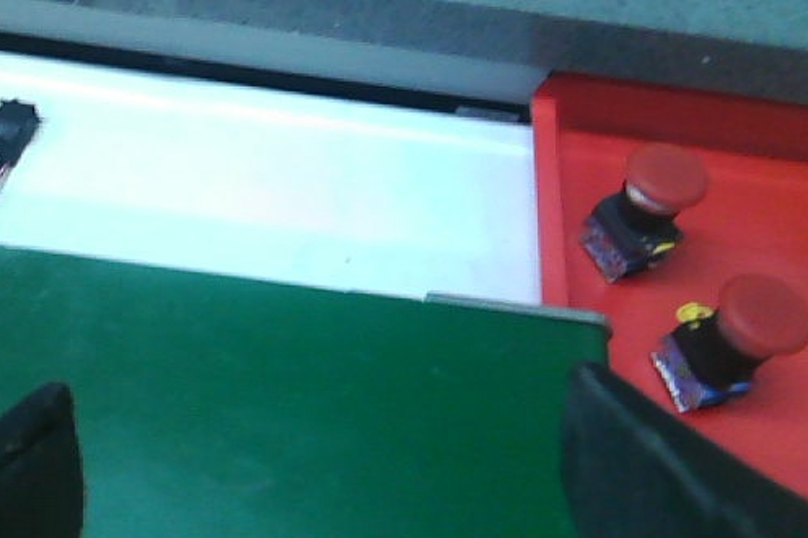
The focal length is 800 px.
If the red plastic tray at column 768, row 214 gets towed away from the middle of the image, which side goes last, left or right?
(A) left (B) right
A
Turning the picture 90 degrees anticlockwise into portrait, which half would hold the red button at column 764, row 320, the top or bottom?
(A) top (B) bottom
A
